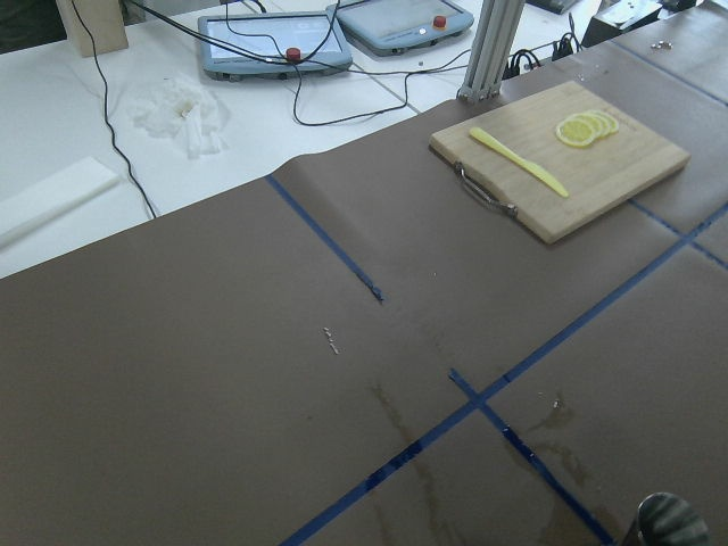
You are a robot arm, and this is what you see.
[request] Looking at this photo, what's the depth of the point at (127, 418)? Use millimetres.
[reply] 476mm
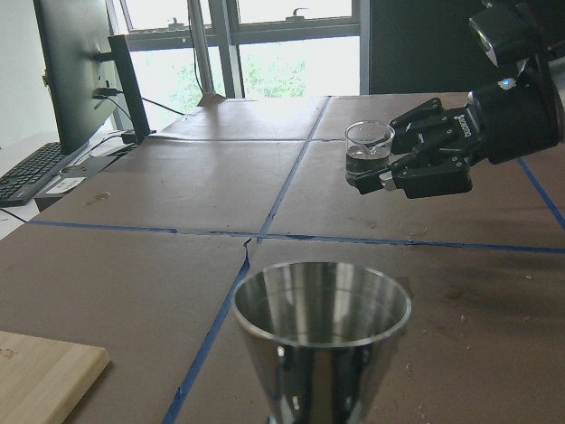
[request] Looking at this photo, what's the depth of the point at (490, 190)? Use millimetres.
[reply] 653mm
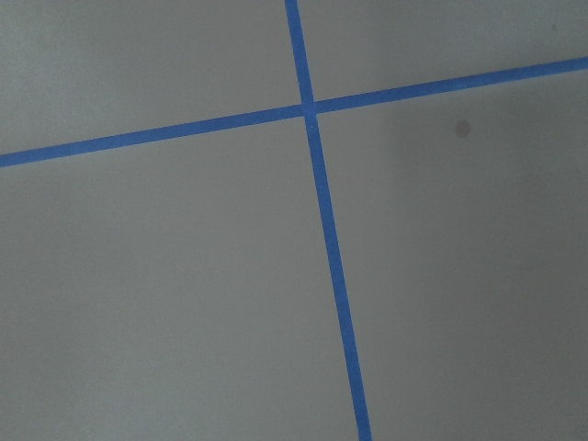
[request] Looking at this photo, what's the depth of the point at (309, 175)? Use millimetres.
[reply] 340mm
